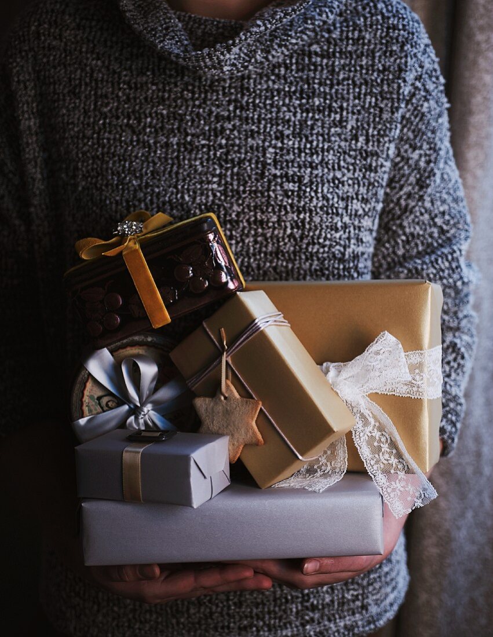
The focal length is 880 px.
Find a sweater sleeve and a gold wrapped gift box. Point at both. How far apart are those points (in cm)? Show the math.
Sweater sleeve: at (429, 223), depth ≈ 103.4 cm
Gold wrapped gift box: at (269, 384), depth ≈ 82.5 cm
Offset in the image plane ≈ 25.9 cm
Depth offset = 103.4 - 82.5 = 20.9 cm
Distance = √(offset in the image plane² + depth offset²) = √(25.9² + 20.9²) = 33.3 cm
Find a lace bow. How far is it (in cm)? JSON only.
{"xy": [377, 424], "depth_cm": 86.2}
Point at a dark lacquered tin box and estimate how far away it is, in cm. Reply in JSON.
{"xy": [173, 274], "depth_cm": 84.7}
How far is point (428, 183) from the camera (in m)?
1.03
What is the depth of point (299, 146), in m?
0.99
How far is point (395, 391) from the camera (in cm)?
85.9
